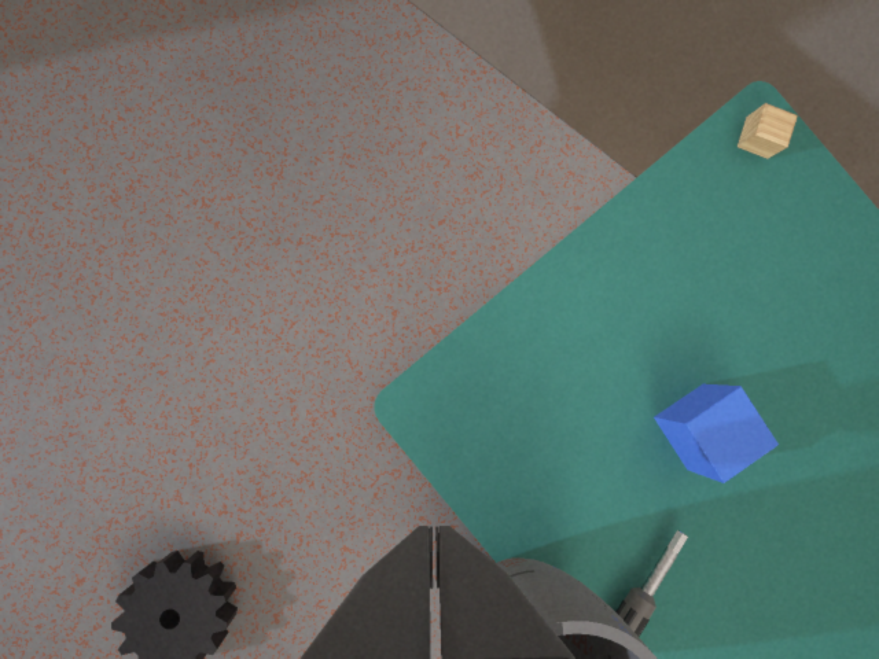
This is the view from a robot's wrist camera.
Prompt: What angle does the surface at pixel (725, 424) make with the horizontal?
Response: 0 degrees.

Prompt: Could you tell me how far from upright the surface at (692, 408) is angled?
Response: 0 degrees.

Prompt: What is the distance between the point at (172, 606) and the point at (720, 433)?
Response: 0.268 metres.

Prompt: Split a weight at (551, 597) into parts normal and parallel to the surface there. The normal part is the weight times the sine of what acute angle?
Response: 1 degree.

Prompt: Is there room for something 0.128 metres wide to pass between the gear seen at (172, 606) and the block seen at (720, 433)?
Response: Yes.

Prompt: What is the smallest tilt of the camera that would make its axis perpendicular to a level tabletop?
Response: 5 degrees.

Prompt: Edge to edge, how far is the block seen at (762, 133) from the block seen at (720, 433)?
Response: 0.131 metres.

